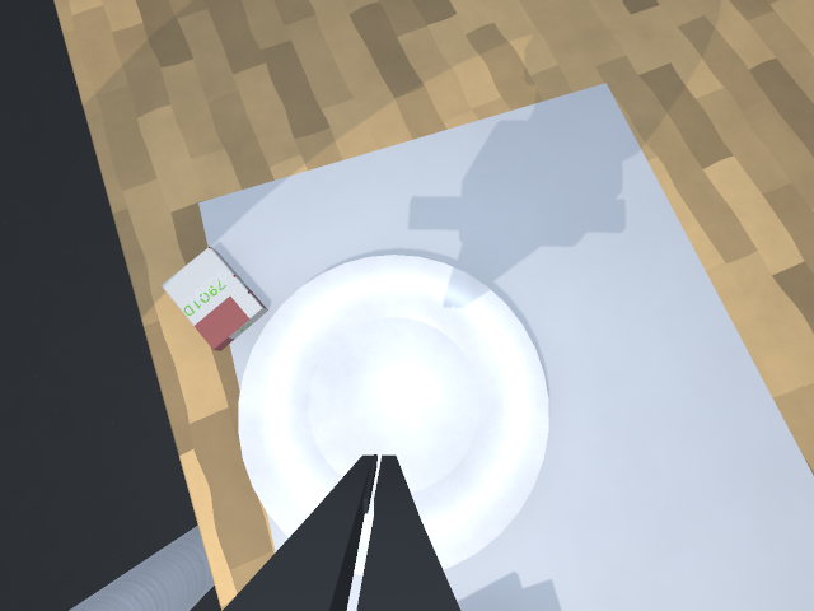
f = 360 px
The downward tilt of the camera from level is 78 degrees.
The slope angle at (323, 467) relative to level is 18 degrees.
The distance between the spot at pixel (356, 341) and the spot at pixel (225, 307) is 4.1 inches.
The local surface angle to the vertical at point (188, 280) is 90 degrees.
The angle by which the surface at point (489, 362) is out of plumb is 71 degrees.
